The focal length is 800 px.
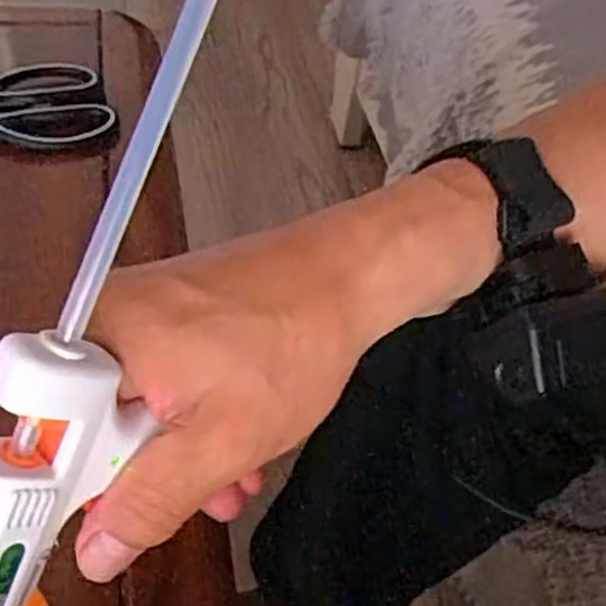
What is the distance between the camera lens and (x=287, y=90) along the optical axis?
4.987 feet

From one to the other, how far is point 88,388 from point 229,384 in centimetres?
4.4

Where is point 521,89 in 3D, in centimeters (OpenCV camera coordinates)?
(17.7, -17.4, 68.8)

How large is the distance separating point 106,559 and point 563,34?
62.7 centimetres

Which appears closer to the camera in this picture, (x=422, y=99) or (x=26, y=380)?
(x=26, y=380)

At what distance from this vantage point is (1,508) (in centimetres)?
22.4

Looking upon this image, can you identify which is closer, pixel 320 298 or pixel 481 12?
pixel 320 298

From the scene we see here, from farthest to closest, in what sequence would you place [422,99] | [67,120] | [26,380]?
[422,99] → [67,120] → [26,380]

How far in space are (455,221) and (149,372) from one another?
117mm

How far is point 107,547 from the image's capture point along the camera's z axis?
0.251 m

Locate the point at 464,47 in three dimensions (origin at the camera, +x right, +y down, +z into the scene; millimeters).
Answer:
(142, -227, 747)

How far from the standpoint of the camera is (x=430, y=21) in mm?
819

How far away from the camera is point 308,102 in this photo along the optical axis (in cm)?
122.4

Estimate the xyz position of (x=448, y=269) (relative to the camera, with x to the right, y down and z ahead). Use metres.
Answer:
(0.050, -0.011, 0.284)

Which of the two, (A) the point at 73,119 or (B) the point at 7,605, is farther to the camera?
(A) the point at 73,119

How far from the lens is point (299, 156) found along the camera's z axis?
1234 millimetres

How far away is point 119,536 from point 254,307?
3.33 inches

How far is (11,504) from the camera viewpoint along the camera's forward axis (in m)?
0.224

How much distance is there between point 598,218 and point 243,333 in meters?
0.152

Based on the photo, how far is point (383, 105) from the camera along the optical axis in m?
0.916

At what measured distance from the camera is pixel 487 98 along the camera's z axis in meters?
0.706

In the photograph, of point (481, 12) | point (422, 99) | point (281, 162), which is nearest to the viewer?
point (481, 12)

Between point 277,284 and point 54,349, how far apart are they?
7.4 centimetres
